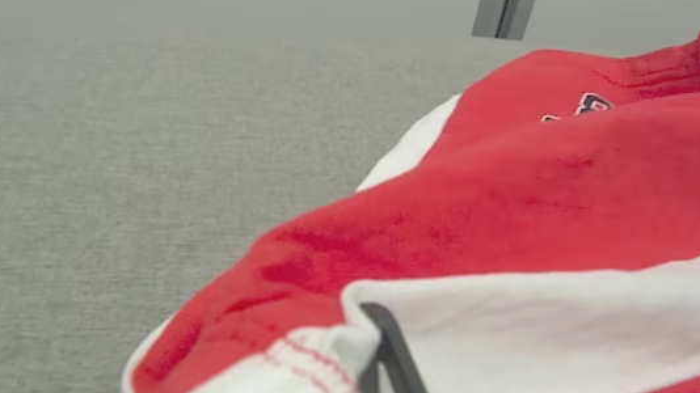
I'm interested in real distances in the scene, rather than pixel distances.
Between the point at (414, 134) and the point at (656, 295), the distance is 13.2cm.
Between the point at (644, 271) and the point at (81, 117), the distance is 23.3cm.
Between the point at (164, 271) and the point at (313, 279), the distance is 6.6cm.
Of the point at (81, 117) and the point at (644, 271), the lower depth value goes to the point at (644, 271).
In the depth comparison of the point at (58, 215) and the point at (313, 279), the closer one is the point at (313, 279).
